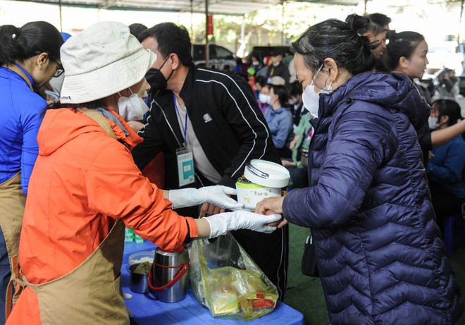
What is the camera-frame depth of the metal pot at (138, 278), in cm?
198.8
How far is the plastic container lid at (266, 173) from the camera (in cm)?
175.1
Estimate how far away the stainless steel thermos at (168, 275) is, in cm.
187.0
